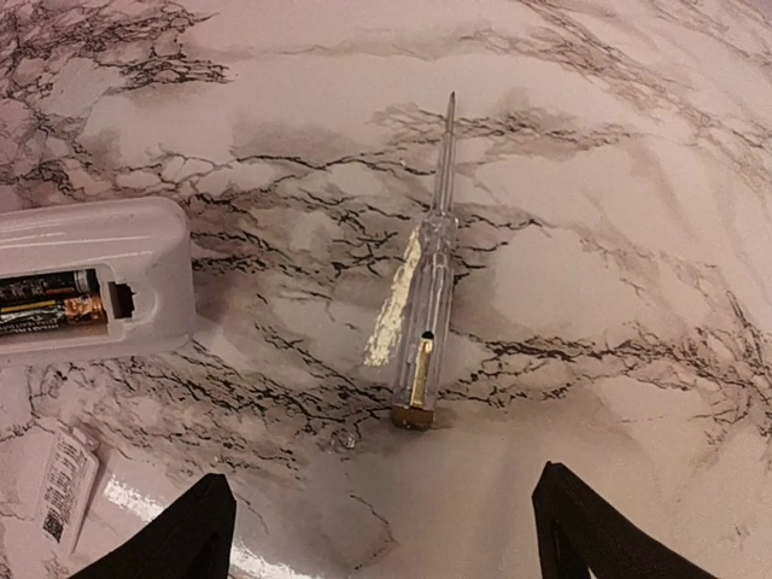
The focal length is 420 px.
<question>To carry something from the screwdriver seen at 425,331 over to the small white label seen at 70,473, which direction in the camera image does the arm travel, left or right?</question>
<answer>Left</answer>
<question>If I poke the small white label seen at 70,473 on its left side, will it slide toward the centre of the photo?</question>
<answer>Yes</answer>
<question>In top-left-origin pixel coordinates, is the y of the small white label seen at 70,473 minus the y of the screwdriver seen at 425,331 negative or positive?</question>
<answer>Positive</answer>
